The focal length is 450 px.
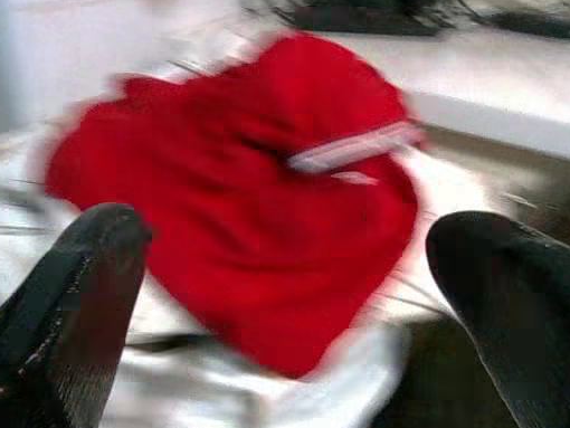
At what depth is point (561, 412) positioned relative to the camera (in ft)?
0.23

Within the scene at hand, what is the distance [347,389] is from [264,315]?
0.290 feet

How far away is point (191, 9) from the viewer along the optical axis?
50.1 centimetres

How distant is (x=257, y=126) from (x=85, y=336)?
213mm

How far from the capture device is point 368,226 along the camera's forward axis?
0.24m

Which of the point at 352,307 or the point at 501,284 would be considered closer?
the point at 501,284

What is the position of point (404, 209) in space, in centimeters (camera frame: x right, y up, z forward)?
(6.6, 0.3, 25.6)

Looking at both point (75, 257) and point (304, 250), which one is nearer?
point (75, 257)

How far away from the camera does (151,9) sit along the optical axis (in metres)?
0.44

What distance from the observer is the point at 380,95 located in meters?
0.28

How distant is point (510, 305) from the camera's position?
7.8 cm

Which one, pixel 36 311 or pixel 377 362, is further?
pixel 377 362

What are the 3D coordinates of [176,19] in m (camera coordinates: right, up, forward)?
(-0.121, 0.214, 0.480)

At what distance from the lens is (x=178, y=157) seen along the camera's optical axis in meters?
0.27

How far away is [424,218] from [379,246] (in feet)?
0.13

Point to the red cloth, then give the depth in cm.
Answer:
(248, 181), 26.1 cm

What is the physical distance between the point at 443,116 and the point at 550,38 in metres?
0.48

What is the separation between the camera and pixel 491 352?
8.6 centimetres
